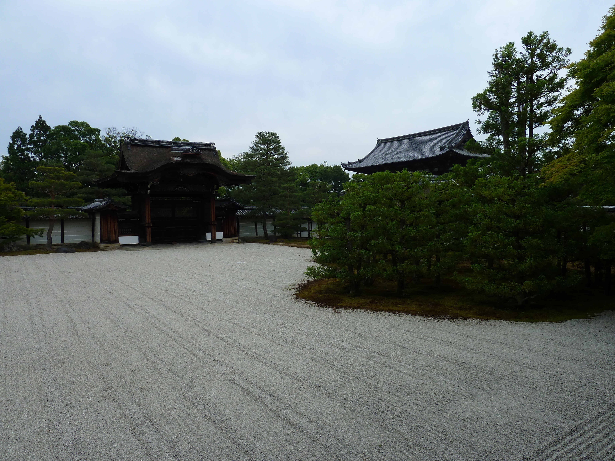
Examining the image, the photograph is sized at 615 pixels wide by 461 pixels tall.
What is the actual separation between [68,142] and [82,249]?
43.6 ft

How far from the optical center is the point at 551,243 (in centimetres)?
598

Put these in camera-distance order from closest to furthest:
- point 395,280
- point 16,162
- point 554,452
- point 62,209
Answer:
point 554,452
point 395,280
point 62,209
point 16,162

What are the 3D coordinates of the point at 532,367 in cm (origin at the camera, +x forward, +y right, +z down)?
(405, 252, 154)

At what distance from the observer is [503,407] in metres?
3.24

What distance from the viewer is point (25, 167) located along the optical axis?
2656 centimetres

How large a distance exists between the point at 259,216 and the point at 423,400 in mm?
20269

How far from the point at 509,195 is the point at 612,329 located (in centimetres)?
247

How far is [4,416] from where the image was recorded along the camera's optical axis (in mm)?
3139

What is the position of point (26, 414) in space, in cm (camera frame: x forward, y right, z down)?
(318, -247, 161)

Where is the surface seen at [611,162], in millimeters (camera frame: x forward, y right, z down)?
(5227, 4378, -974)

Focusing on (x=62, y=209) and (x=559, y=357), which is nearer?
(x=559, y=357)

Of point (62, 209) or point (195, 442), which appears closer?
point (195, 442)

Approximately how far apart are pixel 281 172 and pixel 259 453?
831 inches

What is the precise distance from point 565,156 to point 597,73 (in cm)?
128

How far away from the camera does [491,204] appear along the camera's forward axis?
6.46m

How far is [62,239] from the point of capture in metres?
20.0

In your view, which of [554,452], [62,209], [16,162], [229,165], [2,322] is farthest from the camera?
[229,165]

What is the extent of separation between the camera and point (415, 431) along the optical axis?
2879 millimetres

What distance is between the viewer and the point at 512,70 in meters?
8.62

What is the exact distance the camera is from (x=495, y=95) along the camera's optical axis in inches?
341

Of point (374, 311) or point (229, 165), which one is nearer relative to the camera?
point (374, 311)

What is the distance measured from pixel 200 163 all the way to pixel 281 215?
5485mm
